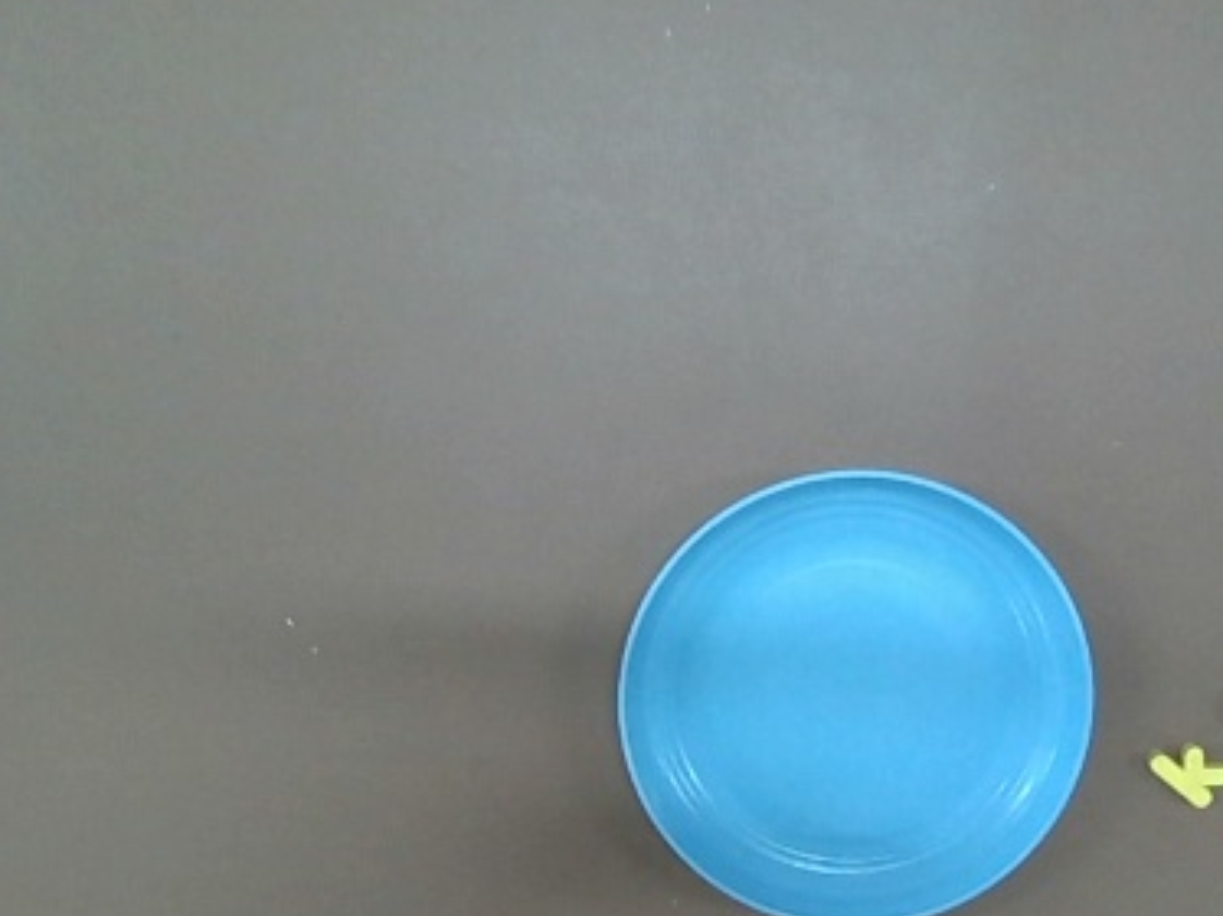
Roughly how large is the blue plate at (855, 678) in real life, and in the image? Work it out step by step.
Physical size ≈ 19.7 cm
Opposite edges: (690, 864), (1021, 533)
Apparent size = sqrt((1021 - 690)^2 + (864 - 533)^2) = 468 px
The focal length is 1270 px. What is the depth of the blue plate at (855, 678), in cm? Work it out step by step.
Depth = focal length * physical size / apparent size = 1270 * 19.7 / 468 = 53.5 cm
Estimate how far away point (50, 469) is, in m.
0.531
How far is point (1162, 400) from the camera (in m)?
0.529
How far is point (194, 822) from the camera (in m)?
0.564
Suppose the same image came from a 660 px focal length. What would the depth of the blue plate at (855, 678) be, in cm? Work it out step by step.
Depth = focal length * physical size / apparent size = 660 * 19.7 / 468 = 27.8 cm
